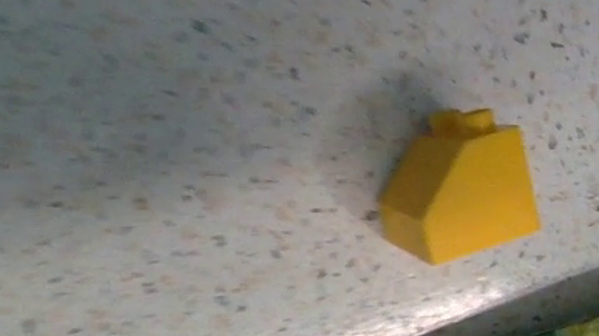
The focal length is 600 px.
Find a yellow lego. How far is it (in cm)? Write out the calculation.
Location: (456, 198)
Edges: (380, 199), (527, 169)
Apparent span = √((527 - 380)² + (199 - 169)²) = 150 px
Real span ≈ 4.0 cm
Distance from the camera = focal length × real span / apparent span = 600 × 4.0 / 150 = 16.0 cm
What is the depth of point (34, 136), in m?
0.164
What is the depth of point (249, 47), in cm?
17.0
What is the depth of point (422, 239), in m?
0.155
